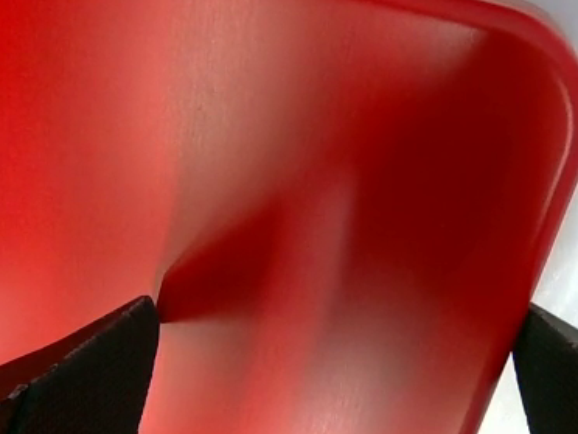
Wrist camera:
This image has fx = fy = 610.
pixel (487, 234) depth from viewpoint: 12.1 centimetres.
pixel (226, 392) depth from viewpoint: 15.6 centimetres.
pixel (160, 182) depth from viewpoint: 14.2 centimetres.
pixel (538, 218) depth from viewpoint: 11.7 centimetres.
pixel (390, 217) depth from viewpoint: 12.6 centimetres.
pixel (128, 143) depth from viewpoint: 14.2 centimetres.
